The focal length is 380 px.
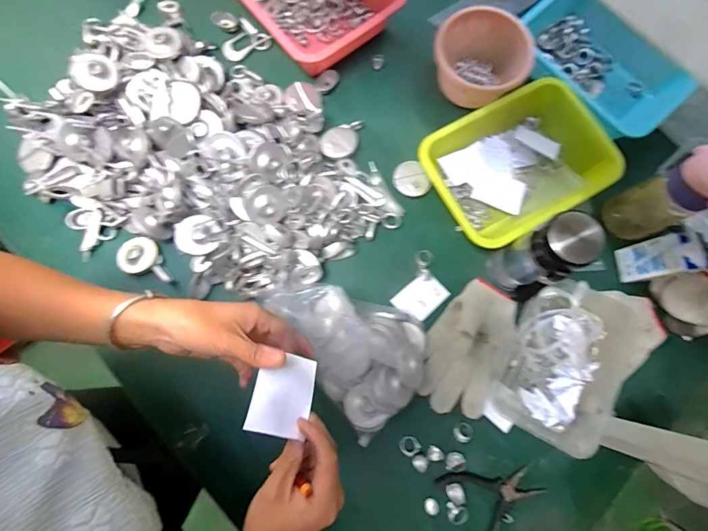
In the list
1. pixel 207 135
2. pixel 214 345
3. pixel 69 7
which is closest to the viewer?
pixel 214 345

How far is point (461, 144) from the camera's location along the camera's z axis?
24.05 inches

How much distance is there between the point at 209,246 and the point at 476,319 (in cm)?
40.7

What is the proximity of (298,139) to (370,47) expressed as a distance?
246 millimetres

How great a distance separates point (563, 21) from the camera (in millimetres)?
679

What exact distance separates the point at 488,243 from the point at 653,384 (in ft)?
1.113

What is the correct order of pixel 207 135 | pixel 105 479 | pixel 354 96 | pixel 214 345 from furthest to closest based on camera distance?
pixel 354 96, pixel 207 135, pixel 214 345, pixel 105 479

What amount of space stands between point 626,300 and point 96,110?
0.858 metres

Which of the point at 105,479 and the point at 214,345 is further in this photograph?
the point at 214,345

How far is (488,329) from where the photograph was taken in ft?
1.879

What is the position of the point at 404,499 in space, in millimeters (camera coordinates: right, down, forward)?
(72, 334, 546)

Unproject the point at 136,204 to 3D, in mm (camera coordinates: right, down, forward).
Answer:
(-327, -92, 574)

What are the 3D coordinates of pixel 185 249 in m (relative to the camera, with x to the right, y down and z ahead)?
(-0.236, -0.022, 0.536)

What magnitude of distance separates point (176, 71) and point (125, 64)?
0.073 meters

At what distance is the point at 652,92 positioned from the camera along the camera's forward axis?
66.1 cm

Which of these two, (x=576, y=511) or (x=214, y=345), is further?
(x=576, y=511)

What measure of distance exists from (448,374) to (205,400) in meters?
0.350

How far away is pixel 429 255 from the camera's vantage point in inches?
23.29

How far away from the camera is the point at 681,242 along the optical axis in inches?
20.24

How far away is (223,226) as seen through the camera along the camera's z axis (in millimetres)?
555

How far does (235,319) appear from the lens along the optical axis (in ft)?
1.093

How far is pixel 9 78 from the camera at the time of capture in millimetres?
744
